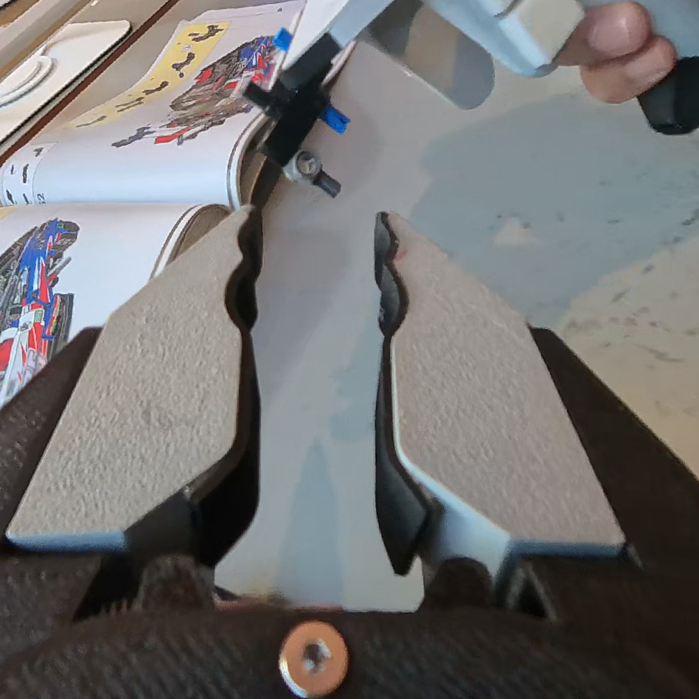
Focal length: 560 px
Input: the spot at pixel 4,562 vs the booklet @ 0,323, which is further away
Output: I think the booklet @ 0,323.
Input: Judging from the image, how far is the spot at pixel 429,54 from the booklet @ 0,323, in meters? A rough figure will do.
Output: About 0.23m.
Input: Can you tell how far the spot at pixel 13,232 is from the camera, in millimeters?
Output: About 287mm from the camera.
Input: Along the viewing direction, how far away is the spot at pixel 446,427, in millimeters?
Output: Maybe 80mm.
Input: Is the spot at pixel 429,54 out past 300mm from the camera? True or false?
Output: false
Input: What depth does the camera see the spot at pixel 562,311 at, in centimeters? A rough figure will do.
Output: Around 21cm.
